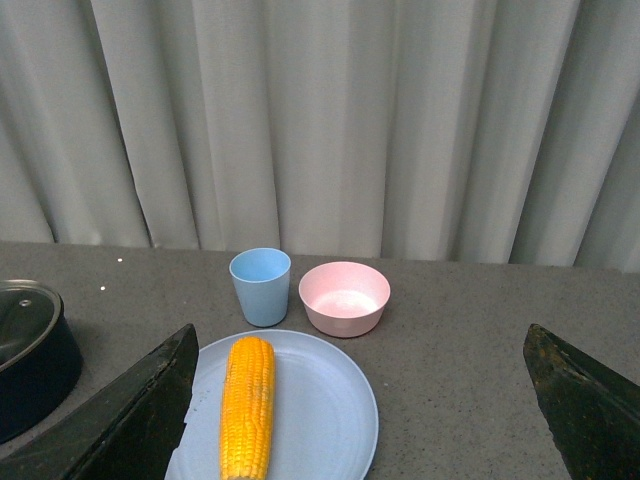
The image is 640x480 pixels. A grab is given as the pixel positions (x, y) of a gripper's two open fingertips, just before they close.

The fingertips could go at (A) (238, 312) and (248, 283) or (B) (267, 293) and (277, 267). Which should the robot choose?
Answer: A

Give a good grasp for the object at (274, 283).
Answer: [[239, 308], [296, 281]]

